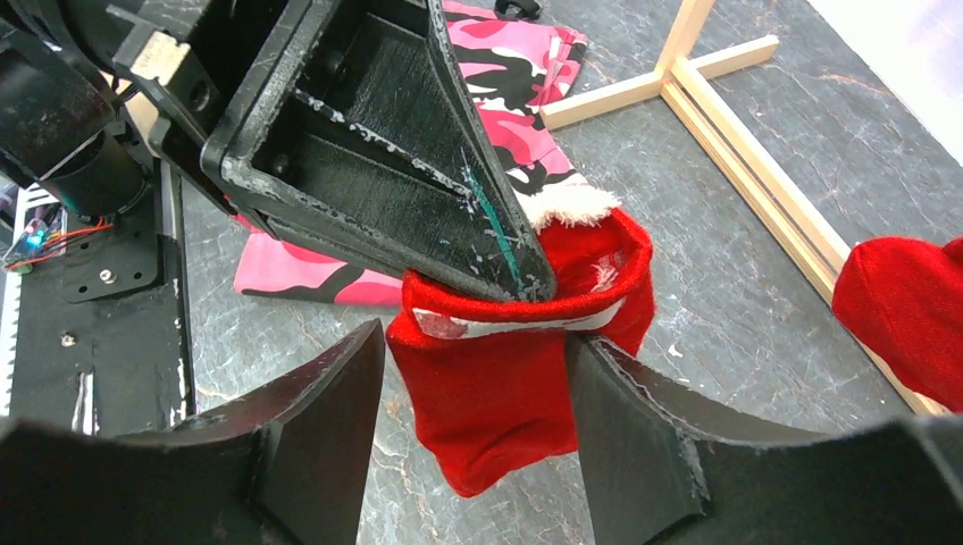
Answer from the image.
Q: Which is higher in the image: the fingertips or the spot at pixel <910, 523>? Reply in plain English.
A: The fingertips are higher in the image.
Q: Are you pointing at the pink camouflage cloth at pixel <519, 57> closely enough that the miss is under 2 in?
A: no
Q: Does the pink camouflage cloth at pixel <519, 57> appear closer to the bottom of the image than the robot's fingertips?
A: No.
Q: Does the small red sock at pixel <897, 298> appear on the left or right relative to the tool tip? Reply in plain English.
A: Right, as far as I can tell.
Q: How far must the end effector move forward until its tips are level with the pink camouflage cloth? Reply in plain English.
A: Around 13.8 in to go.
